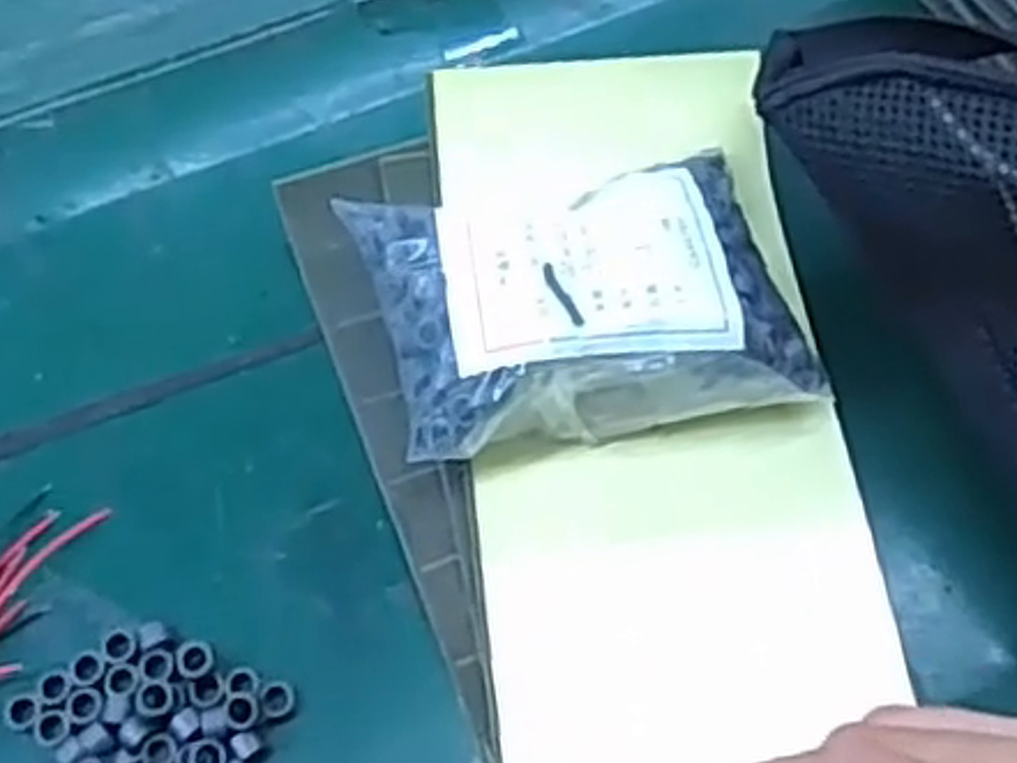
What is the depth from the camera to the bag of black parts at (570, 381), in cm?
43.9
